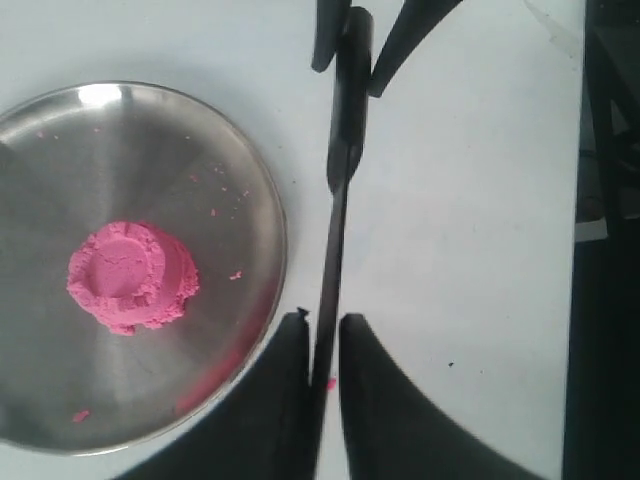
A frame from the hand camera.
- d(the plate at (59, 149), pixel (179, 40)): 13 centimeters
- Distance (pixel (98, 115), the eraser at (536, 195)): not found
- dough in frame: true
